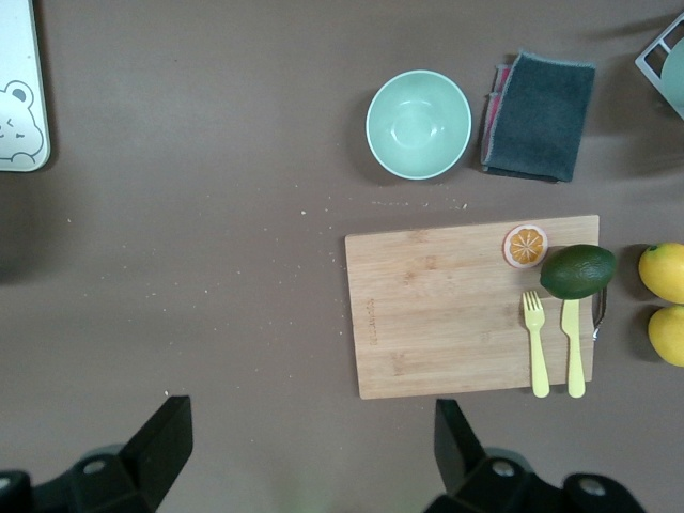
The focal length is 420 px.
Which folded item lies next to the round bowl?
A dark teal cloth
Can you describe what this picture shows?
Two black gripper fingers reach over a grey-brown table with a wooden cutting board holding a citrus slice, a green avocado-like fruit and a pale yellow fork and knife, with a mint bowl, a folded cloth and two yellow fruits nearby.
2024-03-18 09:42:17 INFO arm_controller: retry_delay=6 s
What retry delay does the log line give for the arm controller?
6 s
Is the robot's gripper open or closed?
Open
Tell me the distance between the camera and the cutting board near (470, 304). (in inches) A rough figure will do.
about 22 inches
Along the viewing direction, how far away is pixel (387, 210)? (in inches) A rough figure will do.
about 21 inches
